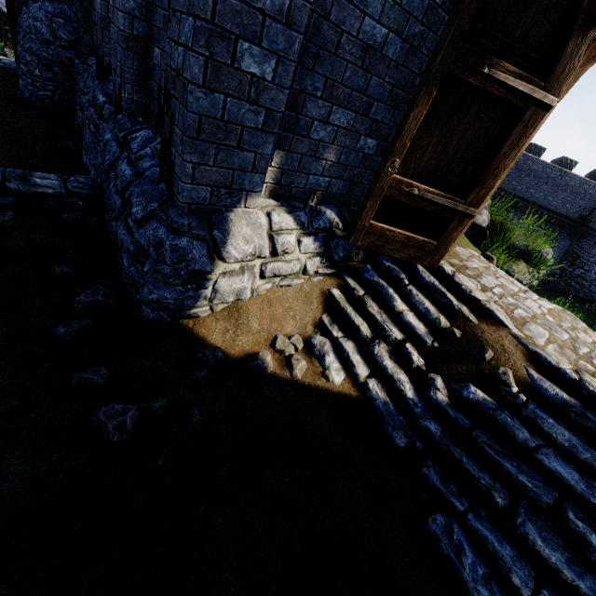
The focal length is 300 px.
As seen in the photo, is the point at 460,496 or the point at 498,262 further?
the point at 498,262

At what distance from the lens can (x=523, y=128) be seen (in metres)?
3.10

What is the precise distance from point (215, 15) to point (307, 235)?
2.19 metres

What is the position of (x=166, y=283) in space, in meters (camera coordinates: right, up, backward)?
(-1.25, 0.14, -2.83)

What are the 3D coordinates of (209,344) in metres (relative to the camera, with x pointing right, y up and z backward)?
(-0.92, -0.48, -3.10)

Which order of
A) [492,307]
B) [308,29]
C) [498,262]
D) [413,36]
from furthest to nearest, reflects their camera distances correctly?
1. [498,262]
2. [492,307]
3. [413,36]
4. [308,29]

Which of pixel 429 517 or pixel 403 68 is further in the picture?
pixel 403 68

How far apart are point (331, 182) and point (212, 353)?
2592mm

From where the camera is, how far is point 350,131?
11.6 feet

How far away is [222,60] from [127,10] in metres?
2.84

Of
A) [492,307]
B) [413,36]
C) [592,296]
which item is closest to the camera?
[413,36]

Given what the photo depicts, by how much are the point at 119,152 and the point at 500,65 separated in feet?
14.4

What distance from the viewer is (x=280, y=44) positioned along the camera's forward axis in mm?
2320

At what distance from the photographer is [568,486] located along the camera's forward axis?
8.63 ft

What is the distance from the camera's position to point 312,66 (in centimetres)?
283

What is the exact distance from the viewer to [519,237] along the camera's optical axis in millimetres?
7172

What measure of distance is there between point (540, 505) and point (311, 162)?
158 inches

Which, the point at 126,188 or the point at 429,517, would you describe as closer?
the point at 429,517

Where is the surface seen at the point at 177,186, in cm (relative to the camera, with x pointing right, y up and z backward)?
(-111, 102, -273)

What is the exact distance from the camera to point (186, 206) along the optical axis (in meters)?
2.78

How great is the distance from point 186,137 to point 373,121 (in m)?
2.33

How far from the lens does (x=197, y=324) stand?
320 cm

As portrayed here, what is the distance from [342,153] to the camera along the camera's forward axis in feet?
12.0
